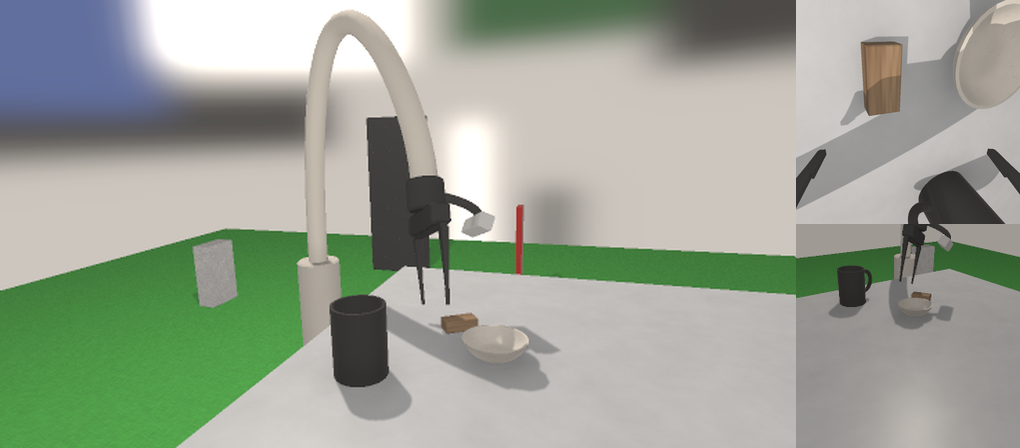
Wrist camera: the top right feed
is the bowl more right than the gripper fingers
yes
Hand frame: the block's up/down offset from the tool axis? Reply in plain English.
Move 4.5 cm up.
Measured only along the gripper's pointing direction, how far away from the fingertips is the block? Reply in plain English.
2.0 cm ahead.
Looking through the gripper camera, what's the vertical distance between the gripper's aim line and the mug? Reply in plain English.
Move 8.8 cm down.
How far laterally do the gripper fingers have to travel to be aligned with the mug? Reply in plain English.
5.1 cm to the right, more or less.
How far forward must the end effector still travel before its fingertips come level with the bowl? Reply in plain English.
The bowl: 6.9 cm.
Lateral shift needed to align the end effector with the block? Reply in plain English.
Close to 1.6 cm to the left.
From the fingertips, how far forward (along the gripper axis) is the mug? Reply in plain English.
The mug is 3.1 cm ahead.
